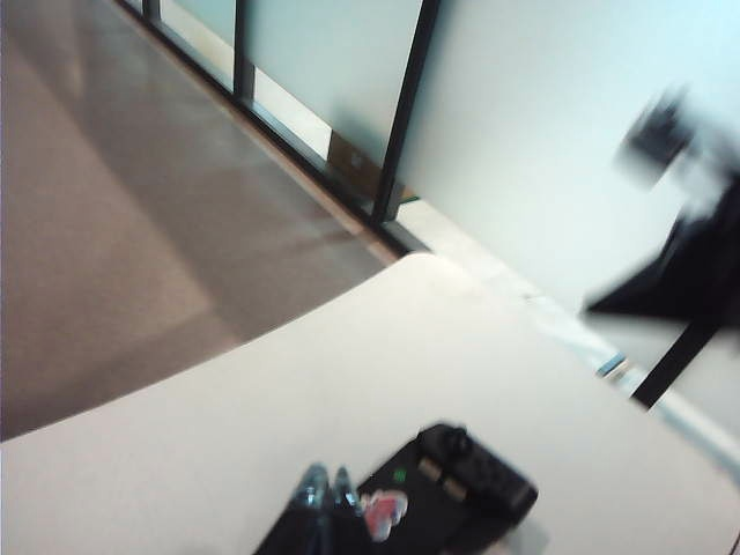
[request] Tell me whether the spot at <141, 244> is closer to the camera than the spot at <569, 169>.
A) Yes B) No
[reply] B
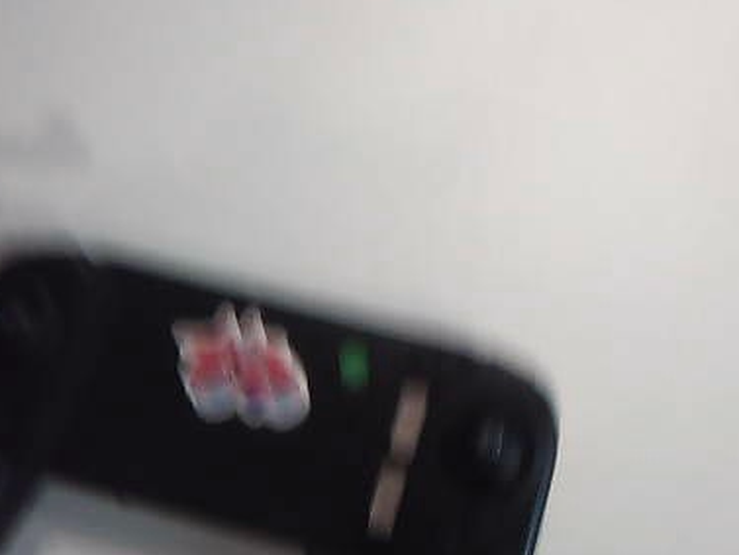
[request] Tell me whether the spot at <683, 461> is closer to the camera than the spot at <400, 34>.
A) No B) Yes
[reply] B
